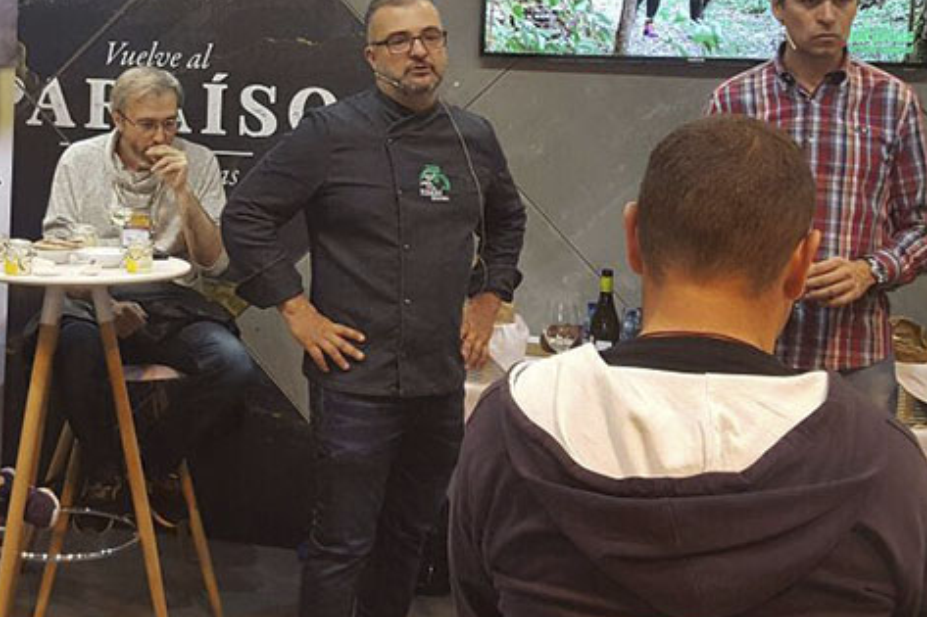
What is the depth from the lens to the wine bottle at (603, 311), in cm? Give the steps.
Edge pixels: (605, 267), (605, 346)
Real span parallel to the image plane ≈ 23.3 cm
Apparent span = 346 - 267 = 79 px
Focal length ≈ 1400 px
Depth = focal length × real span / apparent span = 1400 × 23.3 / 79 = 412.9 cm
